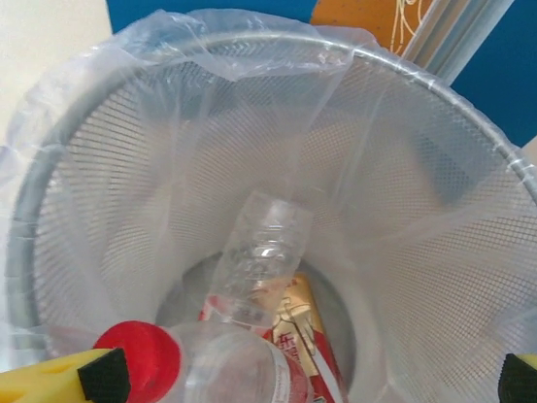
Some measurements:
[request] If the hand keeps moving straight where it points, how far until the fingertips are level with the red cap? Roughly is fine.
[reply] 4 centimeters
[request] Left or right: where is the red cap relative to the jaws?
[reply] left
